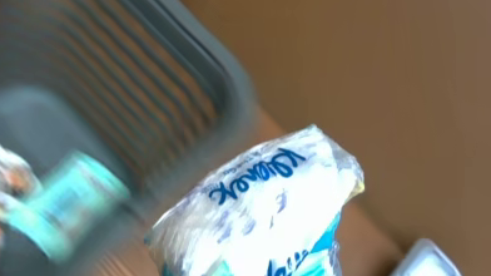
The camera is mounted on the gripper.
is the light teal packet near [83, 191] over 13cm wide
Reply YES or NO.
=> NO
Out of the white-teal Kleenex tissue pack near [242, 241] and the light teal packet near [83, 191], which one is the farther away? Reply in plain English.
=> My answer is the light teal packet.
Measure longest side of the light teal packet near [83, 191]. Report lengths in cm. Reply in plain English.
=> Maybe 12.0cm.
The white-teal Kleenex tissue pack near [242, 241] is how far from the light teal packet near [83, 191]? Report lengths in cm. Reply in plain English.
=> Straight line: 45.6cm.
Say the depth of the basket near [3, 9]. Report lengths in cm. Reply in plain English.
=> It's roughly 41.0cm from the lens.
